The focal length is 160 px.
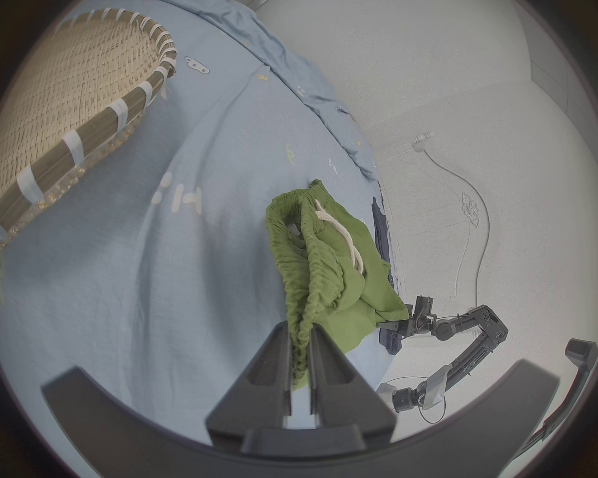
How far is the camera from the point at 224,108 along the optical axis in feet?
0.596

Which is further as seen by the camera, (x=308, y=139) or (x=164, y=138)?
(x=308, y=139)

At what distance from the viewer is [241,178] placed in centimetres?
18.5

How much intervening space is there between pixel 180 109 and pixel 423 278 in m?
1.140

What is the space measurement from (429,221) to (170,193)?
116.8 centimetres

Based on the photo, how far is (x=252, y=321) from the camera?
154 millimetres

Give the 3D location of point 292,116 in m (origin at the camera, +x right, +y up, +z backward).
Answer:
(-0.015, 0.304, -0.341)

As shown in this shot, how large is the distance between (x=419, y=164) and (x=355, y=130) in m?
0.680

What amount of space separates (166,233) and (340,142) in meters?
0.695

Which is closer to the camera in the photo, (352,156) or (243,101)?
(243,101)

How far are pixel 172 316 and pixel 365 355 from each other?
43.2 centimetres

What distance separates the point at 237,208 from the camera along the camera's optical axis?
0.173m

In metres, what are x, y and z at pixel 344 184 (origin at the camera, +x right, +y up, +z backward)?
(0.142, 0.174, -0.484)

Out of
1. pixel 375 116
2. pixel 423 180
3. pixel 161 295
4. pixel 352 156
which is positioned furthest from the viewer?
pixel 375 116

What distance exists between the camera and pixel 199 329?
0.371 ft

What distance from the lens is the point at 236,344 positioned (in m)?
0.134

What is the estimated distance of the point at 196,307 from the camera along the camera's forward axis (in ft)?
0.384

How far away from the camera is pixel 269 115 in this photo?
0.265 meters

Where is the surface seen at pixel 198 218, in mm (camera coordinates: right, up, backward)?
(-93, 20, -135)

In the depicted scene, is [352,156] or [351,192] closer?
[351,192]

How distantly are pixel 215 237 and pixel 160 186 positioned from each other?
6.9 cm

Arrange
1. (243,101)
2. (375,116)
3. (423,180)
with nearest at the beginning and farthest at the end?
(243,101) < (423,180) < (375,116)

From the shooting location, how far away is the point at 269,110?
270 mm
